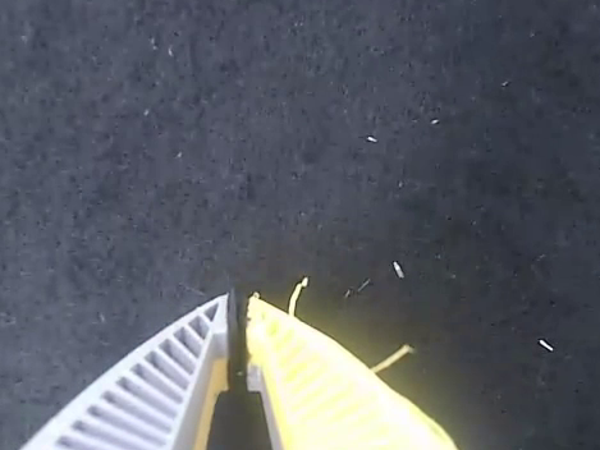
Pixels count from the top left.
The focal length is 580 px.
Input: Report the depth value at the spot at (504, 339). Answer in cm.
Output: 13.5 cm
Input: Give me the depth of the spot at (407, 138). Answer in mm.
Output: 137 mm
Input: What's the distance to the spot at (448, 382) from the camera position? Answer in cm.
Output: 13.3 cm
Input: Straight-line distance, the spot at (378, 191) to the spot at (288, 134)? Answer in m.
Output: 0.025 m
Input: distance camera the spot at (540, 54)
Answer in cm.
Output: 14.1 cm
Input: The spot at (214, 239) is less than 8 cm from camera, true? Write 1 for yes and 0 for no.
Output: 0
